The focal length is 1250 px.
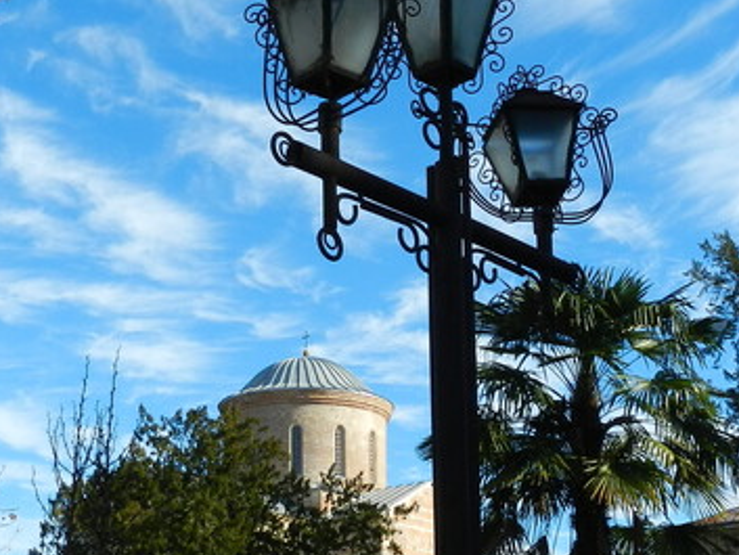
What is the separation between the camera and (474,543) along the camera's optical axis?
4.05 meters

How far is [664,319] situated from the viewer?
13280mm

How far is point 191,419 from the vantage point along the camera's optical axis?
76.4ft

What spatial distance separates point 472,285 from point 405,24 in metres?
1.10

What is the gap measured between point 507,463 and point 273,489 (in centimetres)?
1148

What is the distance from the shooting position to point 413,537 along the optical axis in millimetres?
49967

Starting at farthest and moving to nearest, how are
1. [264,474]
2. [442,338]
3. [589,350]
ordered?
[264,474]
[589,350]
[442,338]

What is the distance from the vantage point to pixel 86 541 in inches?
417

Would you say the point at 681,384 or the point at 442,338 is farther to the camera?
the point at 681,384

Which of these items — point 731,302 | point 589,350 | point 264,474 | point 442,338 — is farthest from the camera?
point 731,302

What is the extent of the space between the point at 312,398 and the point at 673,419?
33.2 meters

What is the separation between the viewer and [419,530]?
50266mm

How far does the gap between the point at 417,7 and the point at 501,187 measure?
1.01m

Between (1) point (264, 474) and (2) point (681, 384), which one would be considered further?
(1) point (264, 474)

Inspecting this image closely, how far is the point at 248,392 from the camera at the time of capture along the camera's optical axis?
46.5m

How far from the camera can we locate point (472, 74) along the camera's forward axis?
4.89 m

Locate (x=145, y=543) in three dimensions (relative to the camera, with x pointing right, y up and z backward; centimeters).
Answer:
(-376, -446, -2068)

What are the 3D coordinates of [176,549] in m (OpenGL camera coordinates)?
(-3.33, -4.71, -21.33)

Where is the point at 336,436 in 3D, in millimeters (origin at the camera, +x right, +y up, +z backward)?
(-1234, -5862, -45633)

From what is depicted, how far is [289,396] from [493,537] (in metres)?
33.0

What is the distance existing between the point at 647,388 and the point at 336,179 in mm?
9279

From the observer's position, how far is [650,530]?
13.1 meters

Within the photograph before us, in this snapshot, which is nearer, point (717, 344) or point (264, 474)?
point (717, 344)
